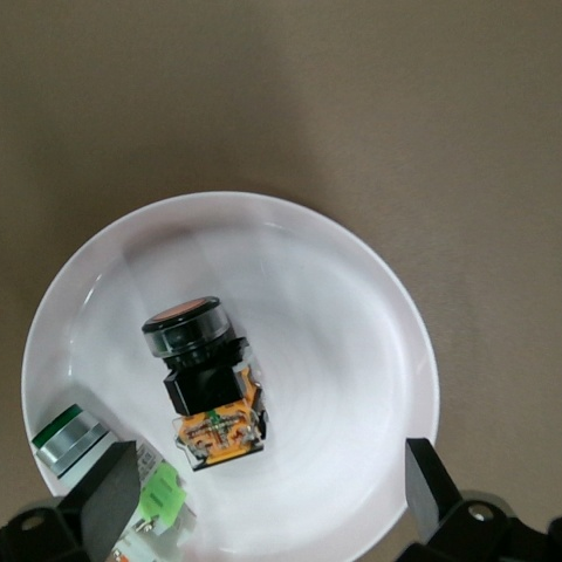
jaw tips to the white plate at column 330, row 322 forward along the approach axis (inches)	1.9
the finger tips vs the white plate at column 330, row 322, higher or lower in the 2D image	lower
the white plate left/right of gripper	right
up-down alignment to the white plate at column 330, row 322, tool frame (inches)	1.4 up
